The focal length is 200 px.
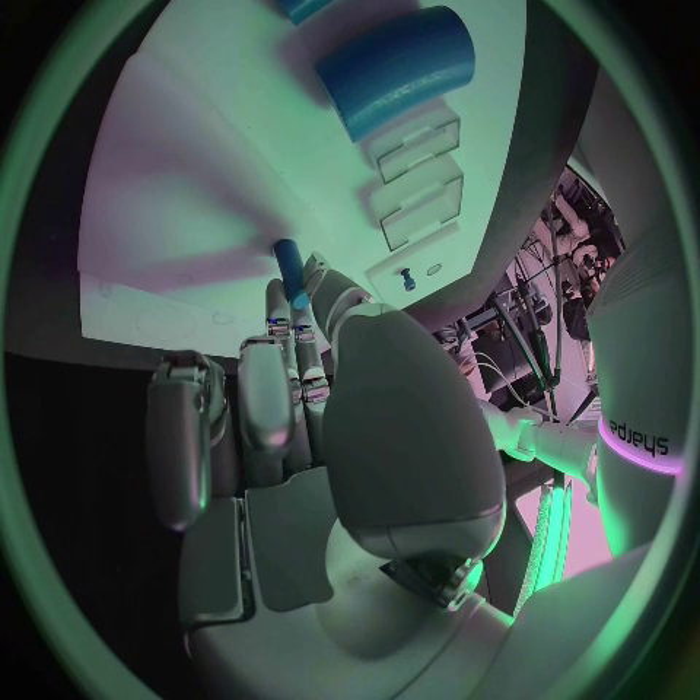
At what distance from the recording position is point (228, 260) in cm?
12.6

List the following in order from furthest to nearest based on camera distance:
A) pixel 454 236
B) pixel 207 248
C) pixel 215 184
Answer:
pixel 454 236 > pixel 207 248 > pixel 215 184

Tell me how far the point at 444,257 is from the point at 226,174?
240 mm

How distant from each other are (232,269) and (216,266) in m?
0.013

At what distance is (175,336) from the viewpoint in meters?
0.173

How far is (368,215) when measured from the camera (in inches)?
5.57

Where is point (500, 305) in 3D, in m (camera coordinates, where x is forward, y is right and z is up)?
(0.549, 0.547, 0.121)

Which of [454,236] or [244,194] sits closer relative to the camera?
[244,194]

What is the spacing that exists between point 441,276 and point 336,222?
20.3 cm

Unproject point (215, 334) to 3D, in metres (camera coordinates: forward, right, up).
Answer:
(0.205, -0.156, 0.014)

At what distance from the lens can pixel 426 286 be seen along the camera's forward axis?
0.284 m

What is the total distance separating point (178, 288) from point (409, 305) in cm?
33.8

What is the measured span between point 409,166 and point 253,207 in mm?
99

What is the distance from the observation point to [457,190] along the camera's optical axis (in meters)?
0.111

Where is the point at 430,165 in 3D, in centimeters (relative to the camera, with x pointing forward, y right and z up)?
(9.7, 5.5, 9.4)

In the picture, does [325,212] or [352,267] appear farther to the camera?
[352,267]

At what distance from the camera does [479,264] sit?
28.8 cm

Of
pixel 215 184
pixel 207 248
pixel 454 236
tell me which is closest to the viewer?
pixel 215 184

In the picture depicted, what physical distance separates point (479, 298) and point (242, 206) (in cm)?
59.3

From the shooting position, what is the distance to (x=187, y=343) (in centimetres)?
19.3

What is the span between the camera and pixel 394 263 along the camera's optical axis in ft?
0.654

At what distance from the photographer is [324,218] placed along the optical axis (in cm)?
13.0
